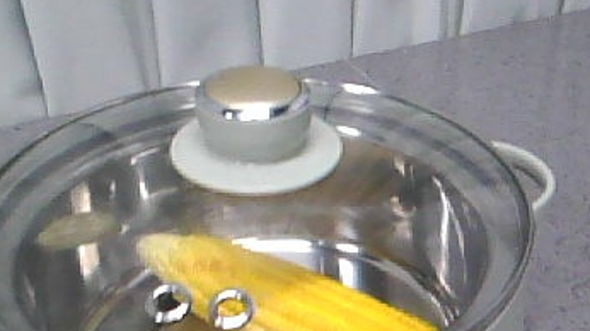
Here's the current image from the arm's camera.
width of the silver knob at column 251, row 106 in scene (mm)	43
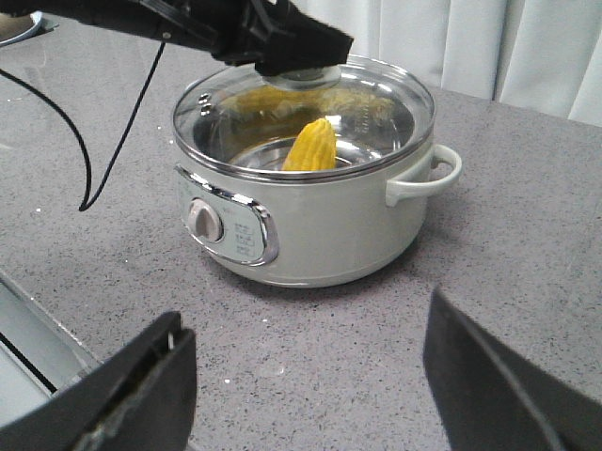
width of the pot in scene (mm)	237
